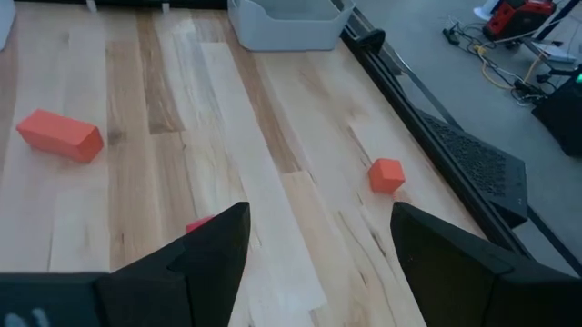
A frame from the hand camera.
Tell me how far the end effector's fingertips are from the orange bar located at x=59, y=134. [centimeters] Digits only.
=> 30.1
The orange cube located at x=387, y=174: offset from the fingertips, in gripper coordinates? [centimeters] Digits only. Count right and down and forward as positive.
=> 9.8, 7.7, 22.5
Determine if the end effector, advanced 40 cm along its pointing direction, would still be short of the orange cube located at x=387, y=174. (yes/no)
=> no
